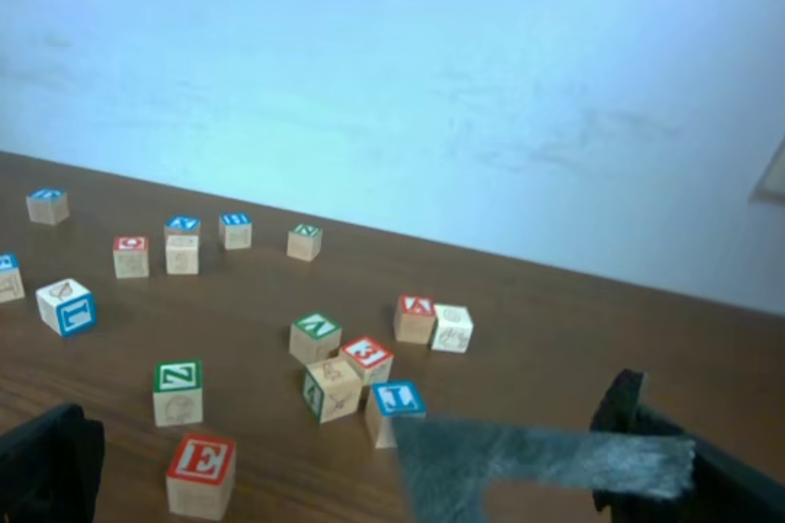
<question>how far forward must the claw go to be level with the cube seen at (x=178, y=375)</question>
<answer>Roughly 18.1 cm.</answer>
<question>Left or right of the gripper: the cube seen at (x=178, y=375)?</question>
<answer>Left.</answer>
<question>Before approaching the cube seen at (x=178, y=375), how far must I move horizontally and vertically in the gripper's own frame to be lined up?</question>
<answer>9.9 cm left, then 13.0 cm down.</answer>
